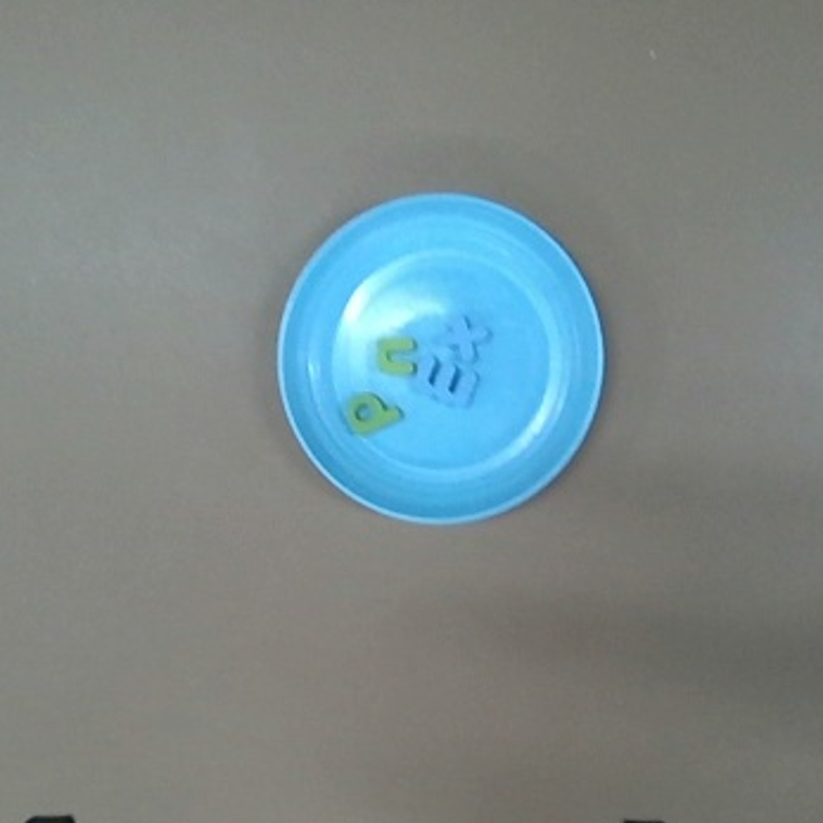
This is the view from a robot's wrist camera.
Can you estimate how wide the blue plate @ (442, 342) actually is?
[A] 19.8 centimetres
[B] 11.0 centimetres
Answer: [A] 19.8 centimetres
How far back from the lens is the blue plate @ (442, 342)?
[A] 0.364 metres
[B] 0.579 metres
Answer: [B] 0.579 metres
